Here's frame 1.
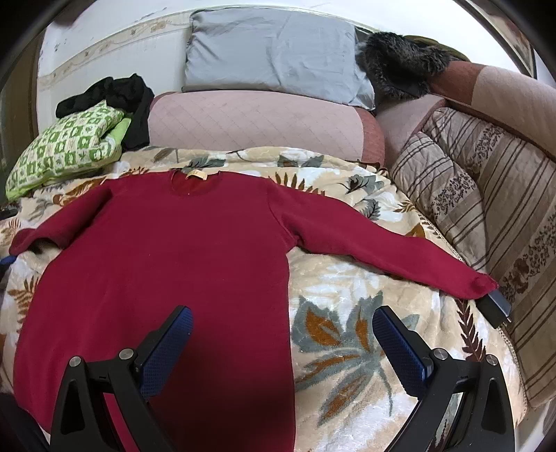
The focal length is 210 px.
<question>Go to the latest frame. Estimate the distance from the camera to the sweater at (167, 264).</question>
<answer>Roughly 9 inches.</answer>
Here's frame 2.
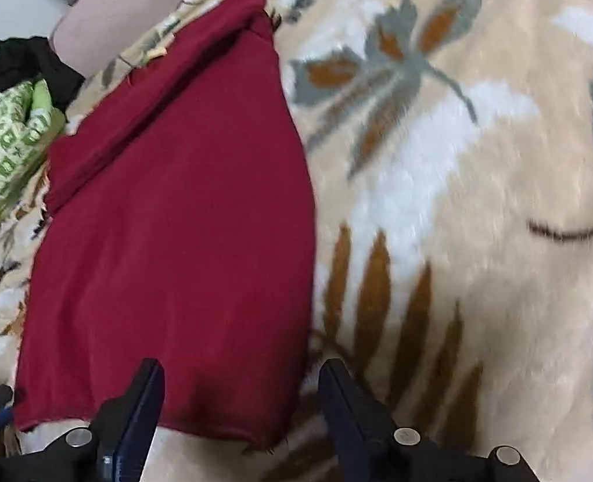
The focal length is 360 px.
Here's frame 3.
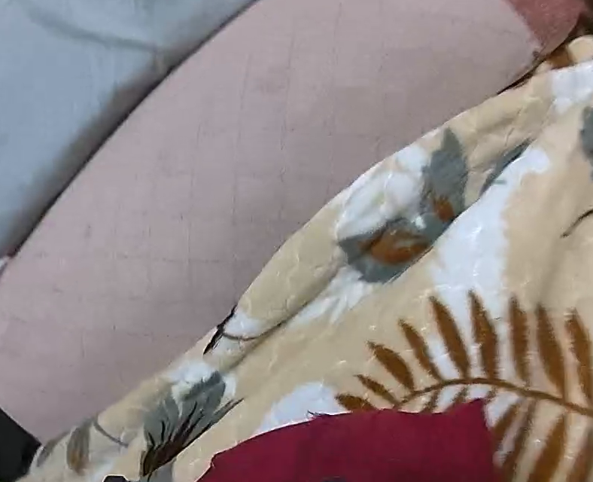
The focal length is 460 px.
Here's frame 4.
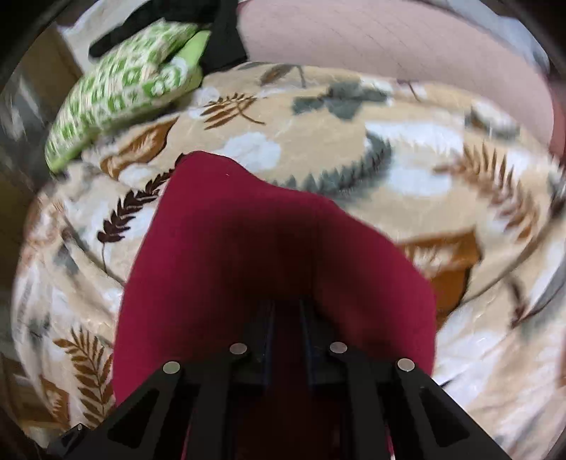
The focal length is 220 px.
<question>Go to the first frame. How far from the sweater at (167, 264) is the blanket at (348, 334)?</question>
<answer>Roughly 9 inches.</answer>
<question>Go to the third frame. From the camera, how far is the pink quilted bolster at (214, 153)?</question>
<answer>Roughly 14 inches.</answer>
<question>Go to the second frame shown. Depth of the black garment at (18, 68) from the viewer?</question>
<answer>Roughly 22 inches.</answer>
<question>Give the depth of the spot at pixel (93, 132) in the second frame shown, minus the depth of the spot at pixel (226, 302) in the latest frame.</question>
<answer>13 inches.</answer>
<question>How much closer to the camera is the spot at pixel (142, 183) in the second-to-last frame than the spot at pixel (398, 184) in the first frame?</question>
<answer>5 inches.</answer>
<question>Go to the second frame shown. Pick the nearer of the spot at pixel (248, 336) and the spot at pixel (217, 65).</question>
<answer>The spot at pixel (248, 336).</answer>
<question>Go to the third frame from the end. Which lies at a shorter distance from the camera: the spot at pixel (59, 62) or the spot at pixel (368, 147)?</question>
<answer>The spot at pixel (368, 147).</answer>
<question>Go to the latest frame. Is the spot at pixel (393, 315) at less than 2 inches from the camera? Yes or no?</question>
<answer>No.</answer>
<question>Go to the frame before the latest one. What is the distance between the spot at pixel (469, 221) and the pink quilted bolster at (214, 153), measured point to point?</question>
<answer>Roughly 8 inches.</answer>
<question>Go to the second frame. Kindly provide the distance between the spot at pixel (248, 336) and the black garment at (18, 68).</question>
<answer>Roughly 33 inches.</answer>
